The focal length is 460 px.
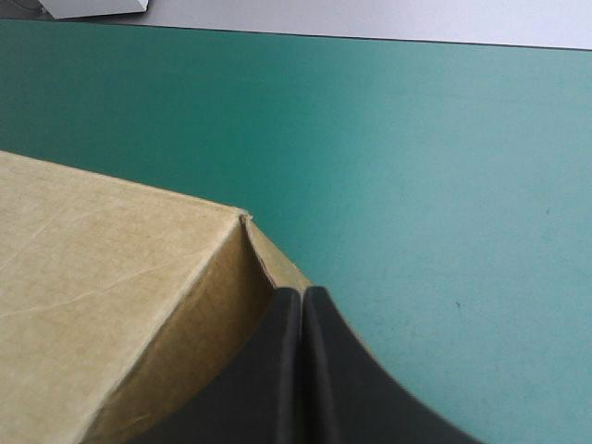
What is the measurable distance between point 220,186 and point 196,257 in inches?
9.46

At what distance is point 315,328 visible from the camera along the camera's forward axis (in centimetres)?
9.5

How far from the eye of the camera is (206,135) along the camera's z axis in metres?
0.394

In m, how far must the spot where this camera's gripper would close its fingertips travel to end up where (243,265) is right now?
0.033

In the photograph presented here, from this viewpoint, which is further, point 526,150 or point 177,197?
point 526,150

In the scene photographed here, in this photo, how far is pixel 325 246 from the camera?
33.0cm

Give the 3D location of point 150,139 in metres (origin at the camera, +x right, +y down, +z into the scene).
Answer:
(-0.128, -0.054, 0.405)

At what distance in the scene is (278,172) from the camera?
0.364 m

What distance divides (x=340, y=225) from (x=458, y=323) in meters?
0.101

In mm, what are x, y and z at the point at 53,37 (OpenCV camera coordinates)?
(-257, -173, 490)

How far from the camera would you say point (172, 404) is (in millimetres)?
124

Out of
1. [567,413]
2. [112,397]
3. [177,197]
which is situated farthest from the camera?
[567,413]

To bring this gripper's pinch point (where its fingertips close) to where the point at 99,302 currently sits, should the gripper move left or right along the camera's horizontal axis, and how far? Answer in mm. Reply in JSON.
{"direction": "left", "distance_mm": 55}

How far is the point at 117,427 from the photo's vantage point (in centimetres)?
10.8

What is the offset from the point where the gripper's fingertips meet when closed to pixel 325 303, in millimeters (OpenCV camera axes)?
(6, -8, -15)

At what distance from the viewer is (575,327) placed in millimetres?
276

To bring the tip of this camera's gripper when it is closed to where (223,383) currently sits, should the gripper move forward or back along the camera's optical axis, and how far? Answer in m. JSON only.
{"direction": "back", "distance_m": 0.047}

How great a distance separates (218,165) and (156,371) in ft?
0.893

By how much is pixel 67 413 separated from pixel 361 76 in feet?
1.101

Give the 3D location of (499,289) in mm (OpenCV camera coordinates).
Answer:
(130, 57, 294)

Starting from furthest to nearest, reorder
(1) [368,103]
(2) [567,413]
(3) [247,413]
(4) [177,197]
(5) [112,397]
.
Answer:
(1) [368,103]
(2) [567,413]
(4) [177,197]
(5) [112,397]
(3) [247,413]

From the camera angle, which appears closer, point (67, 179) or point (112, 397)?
point (112, 397)

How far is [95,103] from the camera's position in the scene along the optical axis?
0.437m

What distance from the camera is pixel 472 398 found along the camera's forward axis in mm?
272

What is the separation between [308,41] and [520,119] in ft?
0.621

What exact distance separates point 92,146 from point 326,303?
369 millimetres

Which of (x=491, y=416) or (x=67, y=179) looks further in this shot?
(x=491, y=416)
